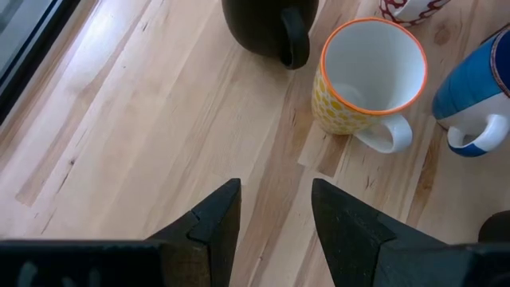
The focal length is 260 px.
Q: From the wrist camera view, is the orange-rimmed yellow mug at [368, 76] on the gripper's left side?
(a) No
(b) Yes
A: (a) No
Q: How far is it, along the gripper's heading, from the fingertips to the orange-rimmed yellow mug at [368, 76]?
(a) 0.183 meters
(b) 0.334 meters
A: (a) 0.183 meters
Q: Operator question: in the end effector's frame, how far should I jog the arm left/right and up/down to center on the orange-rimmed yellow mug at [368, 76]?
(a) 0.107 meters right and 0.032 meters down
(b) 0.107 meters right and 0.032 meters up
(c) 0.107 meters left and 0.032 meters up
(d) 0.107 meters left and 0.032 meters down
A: (b) 0.107 meters right and 0.032 meters up
